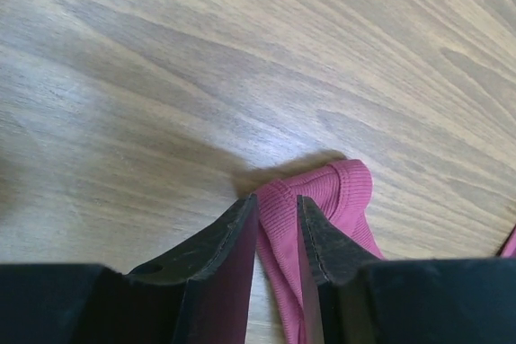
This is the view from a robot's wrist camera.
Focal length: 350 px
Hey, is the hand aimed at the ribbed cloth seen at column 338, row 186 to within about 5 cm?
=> yes
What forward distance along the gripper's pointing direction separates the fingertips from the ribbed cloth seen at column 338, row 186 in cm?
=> roughly 2.6 cm
